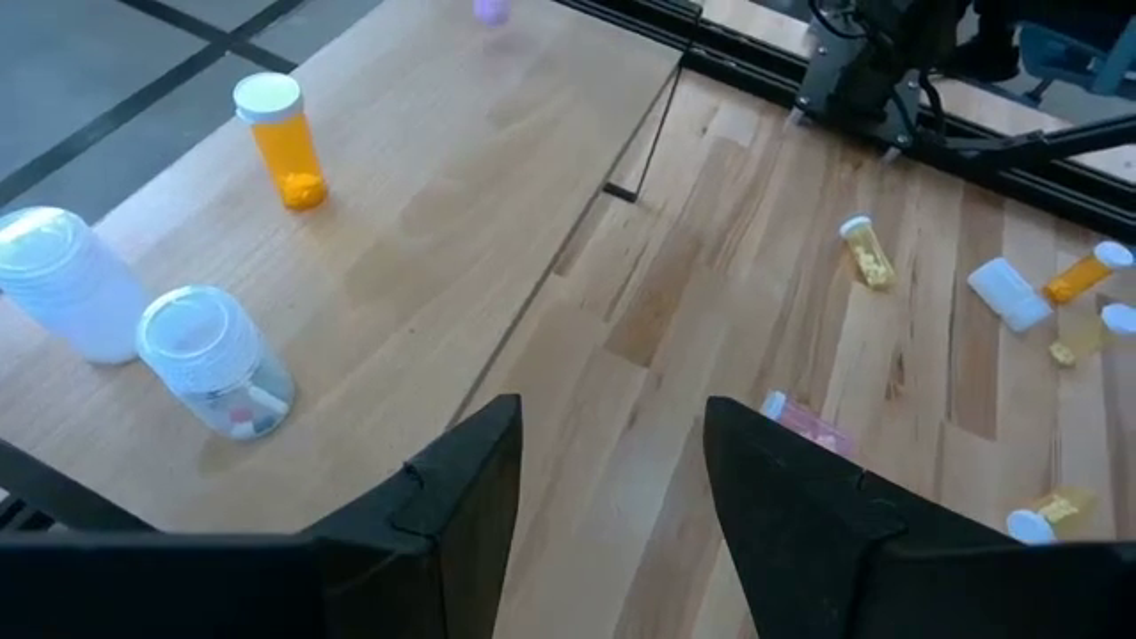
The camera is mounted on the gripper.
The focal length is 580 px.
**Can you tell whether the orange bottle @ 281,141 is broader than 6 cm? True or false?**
False.

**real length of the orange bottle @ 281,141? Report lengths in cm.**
6.4 cm.

